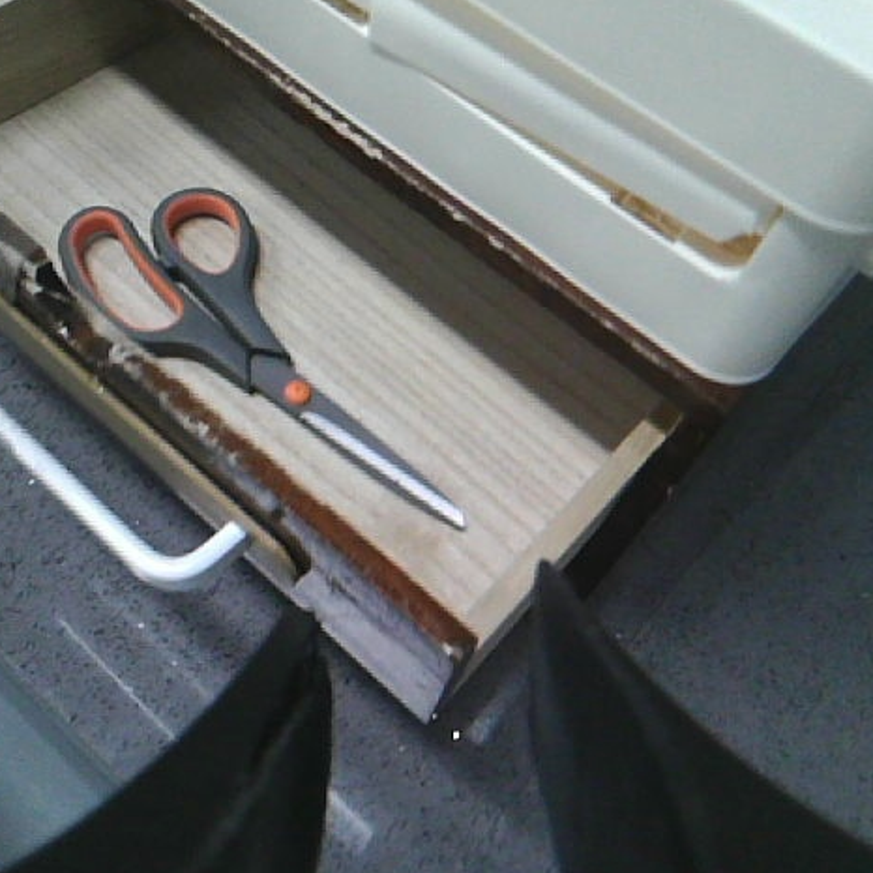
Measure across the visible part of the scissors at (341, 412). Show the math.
Physical size ≈ 18.5 cm
Edge pixels: (120, 211), (464, 524)
Size in pixels = √((464 − 120)² + (524 − 211)²) = 465 px
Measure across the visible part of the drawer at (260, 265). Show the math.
Physical size ≈ 12.8 cm
Edge pixels: (108, 430), (373, 144)
Size in pixels = √((373 − 108)² + (430 − 144)²) = 390 px
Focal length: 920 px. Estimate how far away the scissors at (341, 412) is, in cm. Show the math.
Depth = focal length × physical size ÷ size in pixels = 920 × 18.5 ÷ 465 = 36.6 cm
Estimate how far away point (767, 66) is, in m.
0.198
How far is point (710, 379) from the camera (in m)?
0.269
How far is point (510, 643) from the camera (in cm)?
43.8
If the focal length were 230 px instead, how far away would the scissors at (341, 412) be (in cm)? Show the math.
Depth = focal length × physical size ÷ size in pixels = 230 × 18.5 ÷ 465 = 9.2 cm
